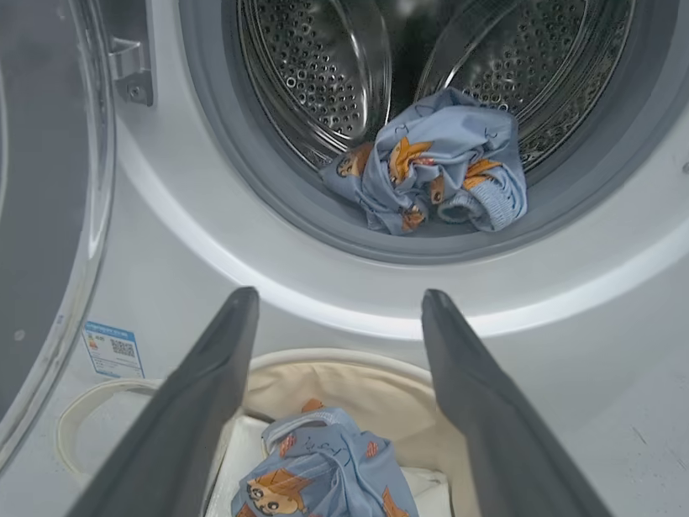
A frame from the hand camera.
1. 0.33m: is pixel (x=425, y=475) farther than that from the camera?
yes
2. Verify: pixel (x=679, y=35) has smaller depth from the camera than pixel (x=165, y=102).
yes
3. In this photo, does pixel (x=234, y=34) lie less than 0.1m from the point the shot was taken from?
no
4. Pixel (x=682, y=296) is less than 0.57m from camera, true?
yes
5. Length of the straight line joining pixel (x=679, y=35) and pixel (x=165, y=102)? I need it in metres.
It comes to 0.333m.
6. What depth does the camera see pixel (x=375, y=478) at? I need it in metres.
0.337m.
